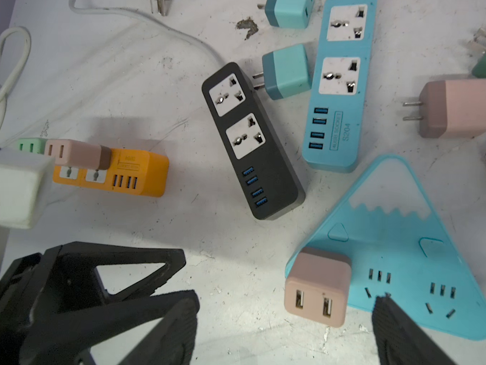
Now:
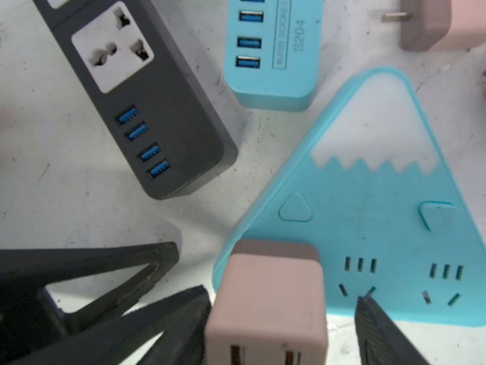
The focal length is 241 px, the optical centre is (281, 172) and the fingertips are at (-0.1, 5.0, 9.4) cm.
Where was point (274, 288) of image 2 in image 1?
[321, 271]
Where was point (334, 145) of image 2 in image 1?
[362, 197]
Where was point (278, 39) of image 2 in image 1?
[334, 133]
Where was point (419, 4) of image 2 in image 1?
[426, 112]
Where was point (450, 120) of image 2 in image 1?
[460, 185]
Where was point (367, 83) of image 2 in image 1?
[382, 163]
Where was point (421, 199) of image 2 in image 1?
[420, 235]
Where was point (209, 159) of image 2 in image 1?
[289, 199]
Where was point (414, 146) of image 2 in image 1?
[413, 202]
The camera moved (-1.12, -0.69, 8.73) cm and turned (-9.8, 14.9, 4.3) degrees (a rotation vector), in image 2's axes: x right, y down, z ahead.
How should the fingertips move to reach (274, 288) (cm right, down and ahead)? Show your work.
In image 1: (321, 271)
Lens distortion: small
Without the rotation = (321, 271) rotated by (9.8, -14.9, -4.3) degrees = (263, 224)
Disparity in y = 224 − 288 = -64 px
Pixels from centre = 224 − 172 = 52 px
Depth = (focal length × move down − pixels from centre × move ahead) / disparity = (241 × (-0.69) − 52 × 8.73) / (-64) = (-166.29 − 453.96) / (-64) = -620.25 / (-64) = 9.7 cm
Right of the camera ≈ -0.3 cm
Down from the camera ≈ 4.3 cm
From the fingertips = (right, down, depth) − fingertips = (-0.3, 4.3, 9.7) − (-0.1, 5.0, 9.4) = (-0.2, -0.7, 0.3) cm
Would the fingertips close on that exact spot? maybe
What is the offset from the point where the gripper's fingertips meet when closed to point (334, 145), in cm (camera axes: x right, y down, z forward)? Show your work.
In image 1: (362, 197)
Lens distortion: small
Without the rotation = (362, 197) rotated by (9.8, -14.9, -4.3) degrees = (296, 152)
Disparity in x = 296 − 334 = -38 px
Pixels from centre = 296 − 281 = 15 px
Depth = (focal length × move right − pixels from centre × move ahead) / disparity = (241 × (-1.12) − 15 × 8.73) / (-38) = (-269.92 − 130.95) / (-38) = -400.87 / (-38) = 10.5 cm
Right of the camera = (x − centre x) × depth / focal length = (334 − 281) × 10.5 / 241 = 2.3 cm
Down from the camera = (y − centre y) × depth / focal length = (145 − 172) × 10.5 / 241 = -1.2 cm
From the fingertips = (right, down, depth) − fingertips = (2.3, -1.2, 10.5) − (-0.1, 5.0, 9.4) = (2.4, -6.2, 1.1) cm
Would the fingertips close on that exact spot? no
